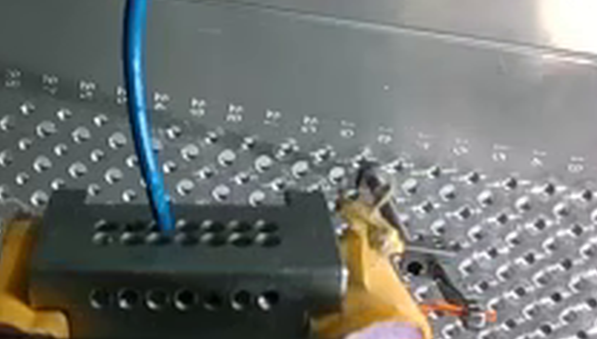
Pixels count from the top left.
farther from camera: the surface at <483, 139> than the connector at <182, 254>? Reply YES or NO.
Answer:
YES.
